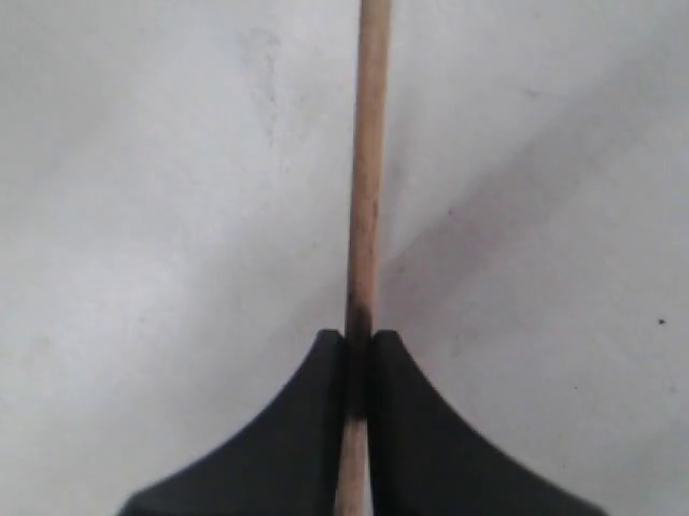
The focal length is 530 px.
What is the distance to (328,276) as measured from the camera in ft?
0.449

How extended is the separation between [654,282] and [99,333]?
14.4 centimetres

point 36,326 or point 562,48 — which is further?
point 36,326

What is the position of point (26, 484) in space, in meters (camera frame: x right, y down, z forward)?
(-0.095, 0.074, 0.160)

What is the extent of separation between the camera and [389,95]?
0.406 feet

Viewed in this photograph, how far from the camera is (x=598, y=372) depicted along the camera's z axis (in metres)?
0.139

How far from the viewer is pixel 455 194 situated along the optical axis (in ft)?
0.423

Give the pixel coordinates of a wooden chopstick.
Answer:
[368, 161]

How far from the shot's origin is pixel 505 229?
0.428ft

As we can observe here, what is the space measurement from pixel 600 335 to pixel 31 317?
15.1cm

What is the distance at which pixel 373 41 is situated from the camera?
0.397 ft

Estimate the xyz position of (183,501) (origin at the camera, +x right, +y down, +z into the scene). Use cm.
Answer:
(-1.6, 2.7, 5.4)

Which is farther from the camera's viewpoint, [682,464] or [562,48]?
[682,464]

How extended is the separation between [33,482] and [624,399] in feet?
0.559

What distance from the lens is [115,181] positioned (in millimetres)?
134

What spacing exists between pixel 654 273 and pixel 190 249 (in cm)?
11.6

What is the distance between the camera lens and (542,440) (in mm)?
145
